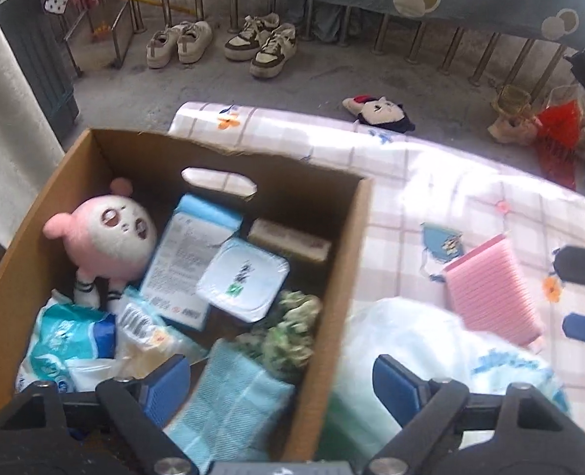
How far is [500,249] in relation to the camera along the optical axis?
31.6 centimetres

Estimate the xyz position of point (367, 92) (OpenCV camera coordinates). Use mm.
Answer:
(270, -527, 1231)

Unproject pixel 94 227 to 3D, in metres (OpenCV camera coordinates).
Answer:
(-0.180, -0.013, 0.300)

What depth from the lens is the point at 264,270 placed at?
1.045 feet

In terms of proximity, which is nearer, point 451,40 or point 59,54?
point 59,54

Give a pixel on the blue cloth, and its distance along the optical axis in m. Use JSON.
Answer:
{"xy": [229, 407], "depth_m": 0.249}

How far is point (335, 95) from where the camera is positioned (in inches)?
47.67

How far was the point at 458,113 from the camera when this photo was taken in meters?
1.23

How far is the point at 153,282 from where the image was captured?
33.1 centimetres

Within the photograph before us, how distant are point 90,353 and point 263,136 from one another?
341 millimetres

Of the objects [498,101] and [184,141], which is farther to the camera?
[498,101]

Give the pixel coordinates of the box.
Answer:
(337, 285)

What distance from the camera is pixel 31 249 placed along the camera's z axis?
0.921 ft

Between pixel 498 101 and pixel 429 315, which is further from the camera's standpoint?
pixel 498 101

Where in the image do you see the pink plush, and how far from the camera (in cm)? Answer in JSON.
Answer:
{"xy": [107, 236], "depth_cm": 30.5}

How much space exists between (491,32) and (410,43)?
360 millimetres

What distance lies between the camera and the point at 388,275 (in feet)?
1.27

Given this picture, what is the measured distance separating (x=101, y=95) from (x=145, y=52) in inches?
12.15

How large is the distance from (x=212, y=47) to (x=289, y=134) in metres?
1.12

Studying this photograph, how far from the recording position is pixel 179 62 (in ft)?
4.24
